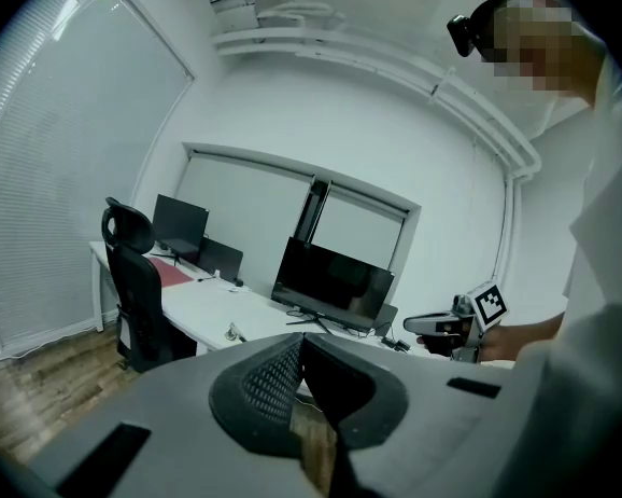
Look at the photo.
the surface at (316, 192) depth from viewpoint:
136 centimetres
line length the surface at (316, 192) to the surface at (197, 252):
103 centimetres
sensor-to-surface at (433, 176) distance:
112 centimetres
